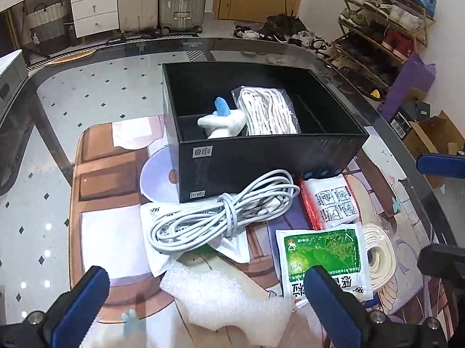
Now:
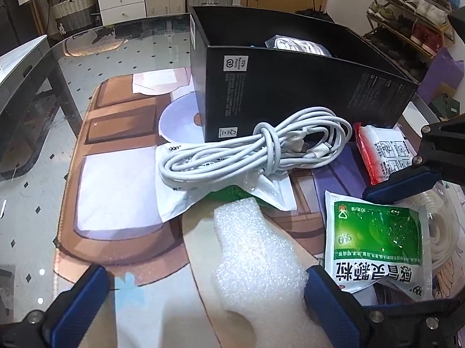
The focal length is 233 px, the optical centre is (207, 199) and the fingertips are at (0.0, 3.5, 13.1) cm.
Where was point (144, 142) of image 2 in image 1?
[129, 200]
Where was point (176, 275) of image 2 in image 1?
[166, 309]
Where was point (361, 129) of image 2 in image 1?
[304, 183]
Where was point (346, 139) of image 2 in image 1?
[295, 192]
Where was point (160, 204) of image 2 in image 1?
[150, 263]
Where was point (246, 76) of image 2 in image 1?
[211, 158]
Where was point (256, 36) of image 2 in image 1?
[224, 84]
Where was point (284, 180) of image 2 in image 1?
[242, 234]
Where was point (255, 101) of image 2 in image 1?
[219, 171]
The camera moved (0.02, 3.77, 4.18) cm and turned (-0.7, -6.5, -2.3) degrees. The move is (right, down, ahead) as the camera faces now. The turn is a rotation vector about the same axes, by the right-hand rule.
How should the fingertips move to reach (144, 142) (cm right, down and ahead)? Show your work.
Match in image 1: (129, 200)
Lens distortion: small
Corrected for the turn = (129, 200) rotated by (0.7, 6.5, 2.3) degrees = (158, 195)
Shift in y = 195 - 142 = 53 px
Pixels from centre = 195 - 199 = -4 px
Depth = (focal length · move down - pixels from centre · move ahead) / shift = (233 · 3.77 - (-4) · 4.18) / 53 = (878.41 - (-16.72)) / 53 = 895.13 / 53 = 16.9 cm
Right of the camera ≈ -4.8 cm
Down from the camera ≈ -4.4 cm
From the fingertips = (right, down, depth) - fingertips = (-4.8, -4.4, 16.9) - (0.0, 3.5, 13.1) = (-4.8, -7.9, 3.8) cm
Would the fingertips close on that exact spot? no
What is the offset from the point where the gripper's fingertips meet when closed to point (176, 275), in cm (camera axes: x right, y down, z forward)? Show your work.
Match in image 1: (166, 309)
Lens distortion: too large to triangulate
Depth ≈ 11.3 cm
Right of the camera = (x - centre x) · depth / focal length = (176 - 207) · 11.3 / 233 = -1.5 cm
Down from the camera = (y - centre y) · depth / focal length = (275 - 199) · 11.3 / 233 = 3.7 cm
From the fingertips = (right, down, depth) - fingertips = (-1.5, 3.7, 11.3) - (0.0, 3.5, 13.1) = (-1.5, 0.2, -1.8) cm
Would the fingertips close on that exact spot? yes
